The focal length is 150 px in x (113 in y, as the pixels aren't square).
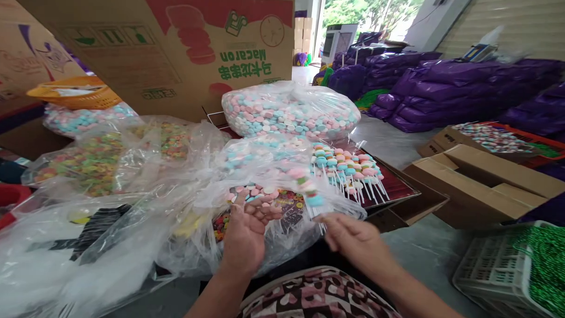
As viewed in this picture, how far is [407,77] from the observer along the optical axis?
1525mm

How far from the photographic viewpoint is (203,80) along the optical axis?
0.54 m

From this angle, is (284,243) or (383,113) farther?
(383,113)

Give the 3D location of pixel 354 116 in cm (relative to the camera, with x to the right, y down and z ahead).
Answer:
(25.6, -20.3, 52.7)

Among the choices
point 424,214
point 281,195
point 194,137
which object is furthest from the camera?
point 424,214

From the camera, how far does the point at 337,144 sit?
51.4cm

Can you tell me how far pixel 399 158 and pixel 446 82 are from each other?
3.010 ft

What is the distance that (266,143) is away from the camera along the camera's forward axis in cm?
45.2

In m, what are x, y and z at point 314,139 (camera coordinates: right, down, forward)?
(0.110, -0.089, 0.507)

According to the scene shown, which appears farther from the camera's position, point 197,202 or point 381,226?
point 381,226

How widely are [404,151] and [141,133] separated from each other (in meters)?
1.93

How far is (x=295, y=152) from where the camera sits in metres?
0.34

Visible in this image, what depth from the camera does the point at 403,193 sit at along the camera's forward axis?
0.41 metres

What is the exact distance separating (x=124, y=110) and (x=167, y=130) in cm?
21.2

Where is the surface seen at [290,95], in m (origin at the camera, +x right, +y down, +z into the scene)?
(0.028, -0.310, 0.535)

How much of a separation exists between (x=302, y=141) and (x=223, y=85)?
1.582 ft

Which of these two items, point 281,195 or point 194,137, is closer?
point 281,195

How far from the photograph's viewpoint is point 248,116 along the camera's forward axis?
47.2 centimetres

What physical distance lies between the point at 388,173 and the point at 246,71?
735 mm

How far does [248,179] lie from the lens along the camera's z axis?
1.158 feet

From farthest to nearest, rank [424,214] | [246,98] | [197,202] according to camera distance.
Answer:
[424,214], [246,98], [197,202]

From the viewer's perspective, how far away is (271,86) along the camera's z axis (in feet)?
1.86

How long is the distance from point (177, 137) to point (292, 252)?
594mm
